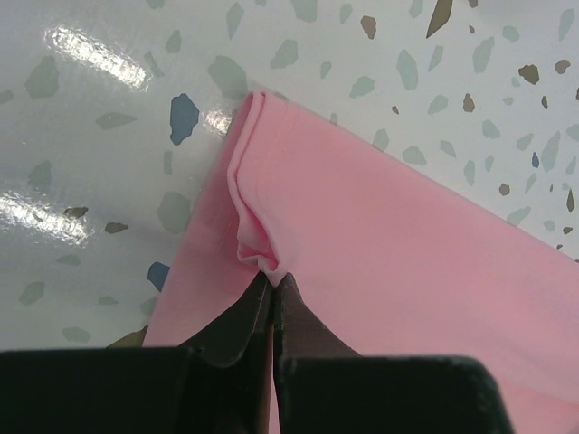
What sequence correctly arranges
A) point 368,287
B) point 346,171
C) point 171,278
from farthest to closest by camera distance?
point 368,287 → point 346,171 → point 171,278

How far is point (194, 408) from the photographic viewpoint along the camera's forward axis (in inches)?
1.53

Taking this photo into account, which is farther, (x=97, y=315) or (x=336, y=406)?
(x=97, y=315)

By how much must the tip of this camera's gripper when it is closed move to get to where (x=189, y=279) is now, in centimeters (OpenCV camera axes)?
(-4.2, 0.4, 2.0)

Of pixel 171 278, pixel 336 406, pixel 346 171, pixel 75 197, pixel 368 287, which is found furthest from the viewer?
pixel 368 287

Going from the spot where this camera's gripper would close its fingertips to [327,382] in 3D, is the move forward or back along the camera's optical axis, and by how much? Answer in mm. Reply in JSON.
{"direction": "back", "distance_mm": 116}

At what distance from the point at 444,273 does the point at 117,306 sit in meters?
0.190

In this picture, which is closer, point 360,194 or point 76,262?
point 76,262

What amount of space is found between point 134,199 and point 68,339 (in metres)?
0.070

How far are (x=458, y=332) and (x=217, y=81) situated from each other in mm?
221

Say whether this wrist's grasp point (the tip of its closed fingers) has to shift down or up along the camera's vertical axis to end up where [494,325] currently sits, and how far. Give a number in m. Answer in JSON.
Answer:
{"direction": "down", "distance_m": 0.053}

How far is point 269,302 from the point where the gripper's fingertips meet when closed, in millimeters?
41

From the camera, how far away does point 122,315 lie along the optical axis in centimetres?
16.2

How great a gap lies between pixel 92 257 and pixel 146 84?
78 millimetres

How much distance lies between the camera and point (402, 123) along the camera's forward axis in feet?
0.636

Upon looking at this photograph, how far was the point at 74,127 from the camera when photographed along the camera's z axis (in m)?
0.140

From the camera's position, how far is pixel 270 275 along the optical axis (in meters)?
0.133

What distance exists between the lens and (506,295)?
9.92 inches

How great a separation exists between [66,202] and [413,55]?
18.3 centimetres

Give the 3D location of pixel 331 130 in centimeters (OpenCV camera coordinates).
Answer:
(1.8, -4.5, 17.9)

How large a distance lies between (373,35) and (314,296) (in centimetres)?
14.1

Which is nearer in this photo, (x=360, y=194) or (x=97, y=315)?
(x=97, y=315)

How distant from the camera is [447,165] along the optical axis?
211 millimetres

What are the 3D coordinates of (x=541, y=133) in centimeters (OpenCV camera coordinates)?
(16.5, -5.8, 23.4)

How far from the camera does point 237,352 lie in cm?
6.9

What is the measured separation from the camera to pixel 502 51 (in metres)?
0.208

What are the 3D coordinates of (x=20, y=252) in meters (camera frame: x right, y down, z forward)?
(-0.112, 0.013, 0.142)
